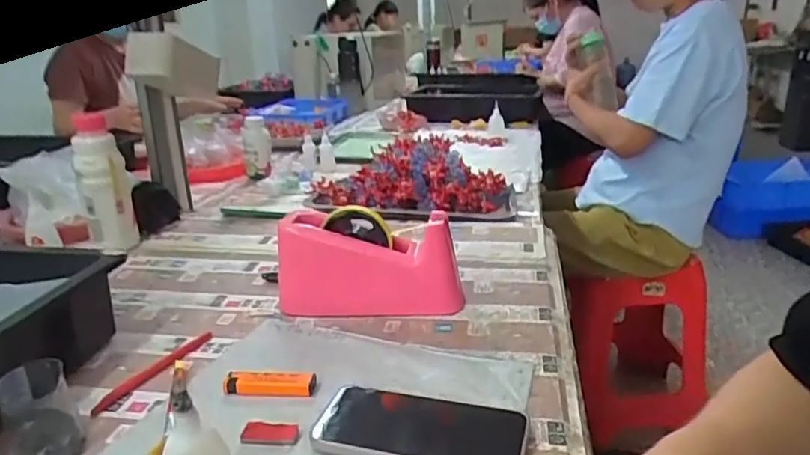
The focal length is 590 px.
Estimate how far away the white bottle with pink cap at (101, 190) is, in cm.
87.8
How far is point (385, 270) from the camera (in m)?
0.640
